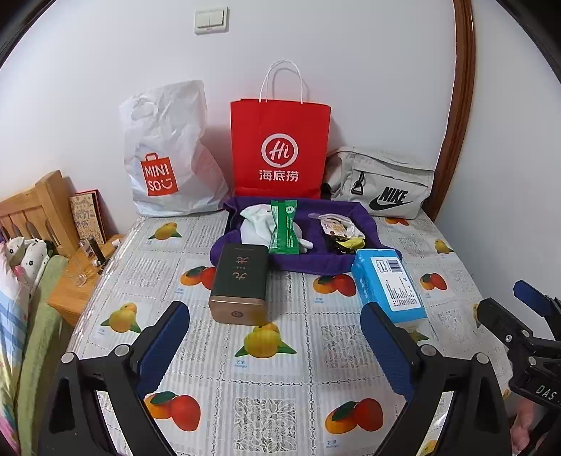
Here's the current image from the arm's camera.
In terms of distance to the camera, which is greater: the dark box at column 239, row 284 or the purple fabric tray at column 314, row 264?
The purple fabric tray
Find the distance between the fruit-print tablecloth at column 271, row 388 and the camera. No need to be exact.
237 millimeters
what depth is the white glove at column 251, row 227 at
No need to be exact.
436 millimeters
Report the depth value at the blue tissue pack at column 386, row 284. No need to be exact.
323 millimeters
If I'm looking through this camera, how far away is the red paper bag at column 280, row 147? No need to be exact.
495 millimeters
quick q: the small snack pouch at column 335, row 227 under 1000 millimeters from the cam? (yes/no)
Yes
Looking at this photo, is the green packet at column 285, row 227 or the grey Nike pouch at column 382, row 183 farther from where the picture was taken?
The grey Nike pouch
